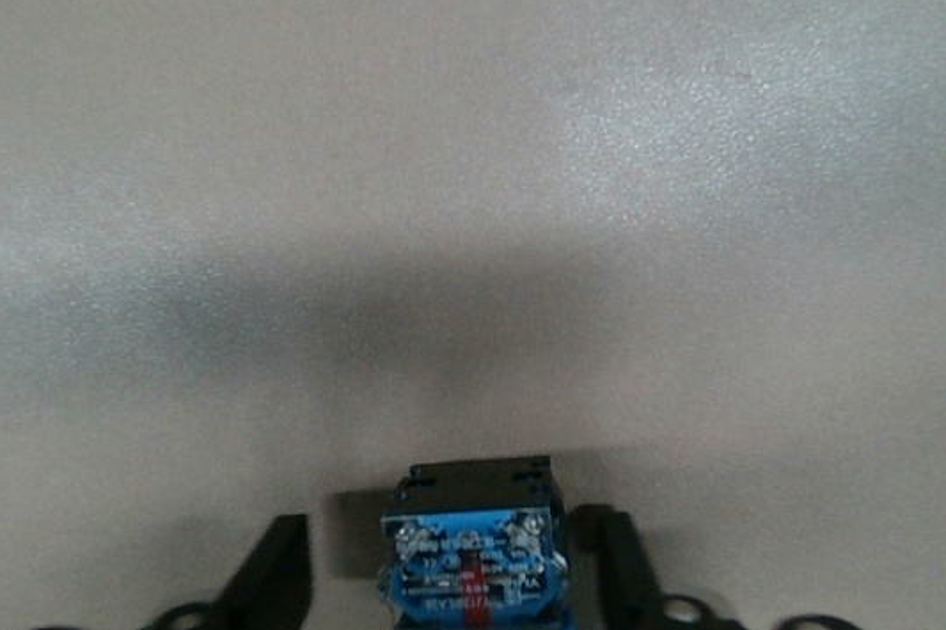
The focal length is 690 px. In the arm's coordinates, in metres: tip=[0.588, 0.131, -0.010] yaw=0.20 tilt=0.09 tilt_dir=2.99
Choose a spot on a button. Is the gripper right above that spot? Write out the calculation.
Button: pixel (465, 590)
Spot straight below the gripper: (452, 540)
Gap right in the picture ≈ 0.007 m
Gap up in the picture ≈ 0.005 m, after correcting for the viewing angle (in raw pixels, the point is below the landing spot)
Picture right, in the arm's axes = (cos(yaw), sin(yaw)) = (cos(0.20), sin(0.20)) = (0.980, 0.199)
Picture up, in the arm's axes = (-sin(yaw), cos(yaw)) = (-0.199, 0.980)
Move = gap right × picture right + gap up × picture up = 0.007 × (0.980, 0.199) + 0.005 × (-0.199, 0.980) = (0.006, 0.006) m
Target = tip + move = (0.588, 0.131) + (0.006, 0.006) = (0.594, 0.137) m
Distance to move = √(0.006² + 0.006²) = 0.008 m
Lined up (within 0.02 m)? 0.008 < 0.02, so yes
